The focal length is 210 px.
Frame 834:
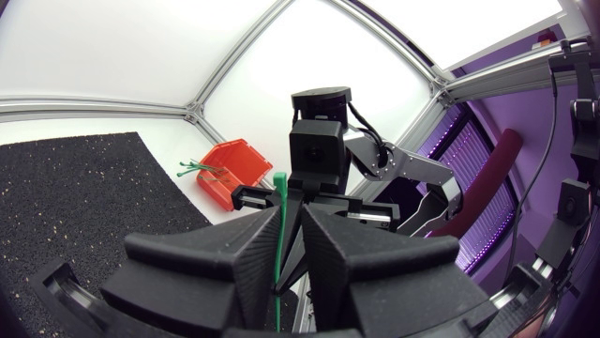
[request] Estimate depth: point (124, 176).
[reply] 13.0 in or so.
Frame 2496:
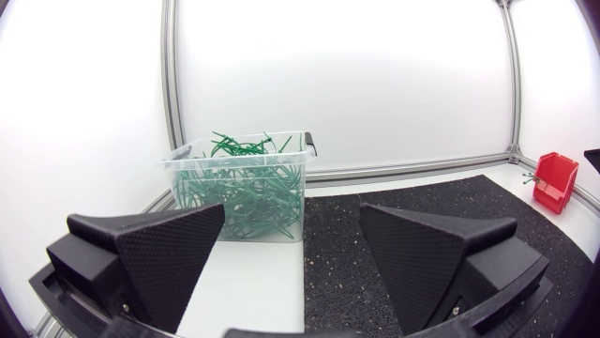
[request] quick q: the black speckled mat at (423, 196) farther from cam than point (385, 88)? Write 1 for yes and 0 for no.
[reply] 0
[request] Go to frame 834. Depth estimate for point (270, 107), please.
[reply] Roughly 31.0 in.
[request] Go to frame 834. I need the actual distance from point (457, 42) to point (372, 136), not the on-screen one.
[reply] The distance is about 20.1 in.
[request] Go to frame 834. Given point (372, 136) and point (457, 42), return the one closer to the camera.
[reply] Point (372, 136) is closer.
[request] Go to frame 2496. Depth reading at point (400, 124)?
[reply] Somewhere near 23.1 in.
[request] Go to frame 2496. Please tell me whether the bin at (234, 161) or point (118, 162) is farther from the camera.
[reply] Point (118, 162), it's more distant.
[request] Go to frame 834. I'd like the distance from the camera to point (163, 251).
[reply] Roughly 1.4 in from the viewpoint.
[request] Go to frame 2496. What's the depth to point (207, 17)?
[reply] It's 20.1 in away.
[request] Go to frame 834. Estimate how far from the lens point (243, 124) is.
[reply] About 32.0 in.
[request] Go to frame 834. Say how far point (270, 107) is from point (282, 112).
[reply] That's roughly 2.0 in.
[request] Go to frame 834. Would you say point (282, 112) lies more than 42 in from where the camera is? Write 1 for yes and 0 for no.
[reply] 0
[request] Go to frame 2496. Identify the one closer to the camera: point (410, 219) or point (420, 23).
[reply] Point (410, 219).
